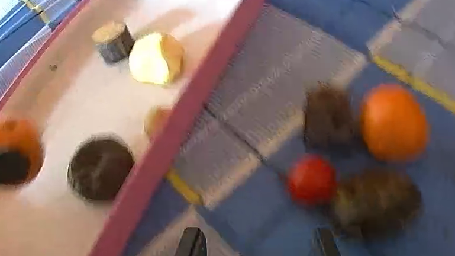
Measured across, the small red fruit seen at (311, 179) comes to 26 mm.
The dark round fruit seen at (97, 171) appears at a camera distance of 208 mm.
